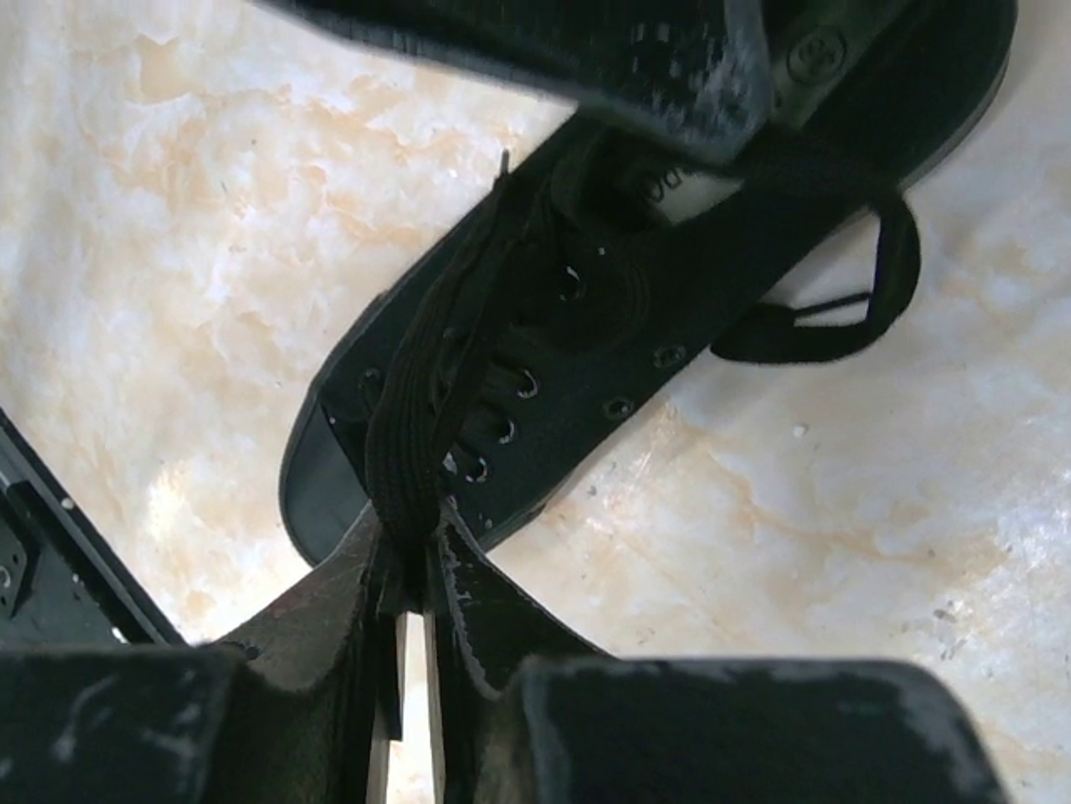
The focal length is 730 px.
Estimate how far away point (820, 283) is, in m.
0.195
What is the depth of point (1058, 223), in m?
0.166
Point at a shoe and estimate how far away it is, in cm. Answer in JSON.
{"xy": [620, 252], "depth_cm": 17.5}
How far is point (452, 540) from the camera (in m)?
0.114
